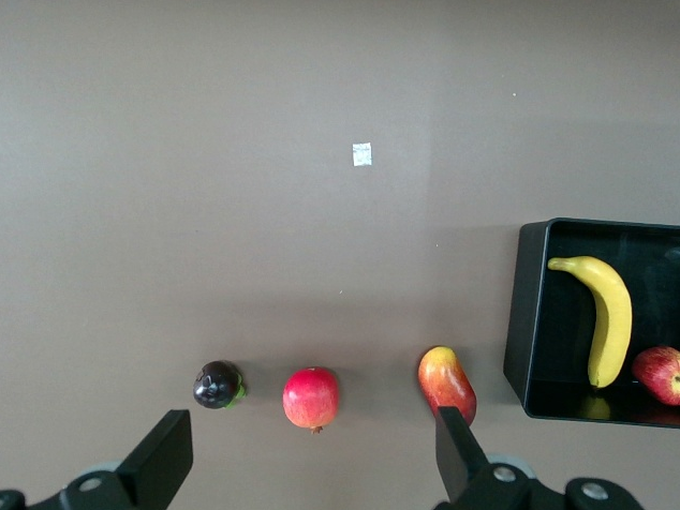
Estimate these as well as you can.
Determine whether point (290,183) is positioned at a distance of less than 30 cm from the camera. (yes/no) no
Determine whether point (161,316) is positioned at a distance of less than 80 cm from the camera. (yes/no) yes
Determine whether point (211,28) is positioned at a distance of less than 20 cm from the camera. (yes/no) no
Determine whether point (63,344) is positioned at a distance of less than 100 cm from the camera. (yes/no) yes
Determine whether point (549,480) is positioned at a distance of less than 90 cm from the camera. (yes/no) yes
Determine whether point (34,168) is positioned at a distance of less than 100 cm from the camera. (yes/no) yes
